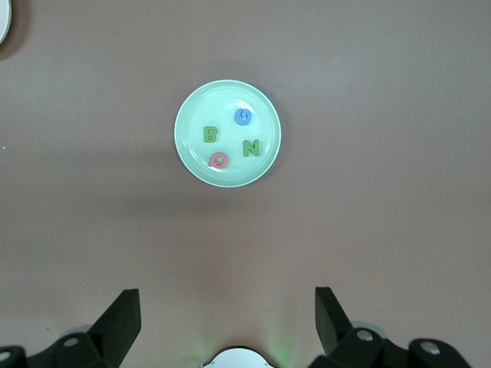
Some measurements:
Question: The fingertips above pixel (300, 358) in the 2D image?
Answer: yes

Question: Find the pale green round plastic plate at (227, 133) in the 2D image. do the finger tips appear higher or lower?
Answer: lower

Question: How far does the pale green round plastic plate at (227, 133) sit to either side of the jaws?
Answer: left 2.3 cm

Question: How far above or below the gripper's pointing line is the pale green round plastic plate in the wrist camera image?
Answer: up 11.0 cm

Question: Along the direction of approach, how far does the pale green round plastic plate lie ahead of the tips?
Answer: about 42.5 cm

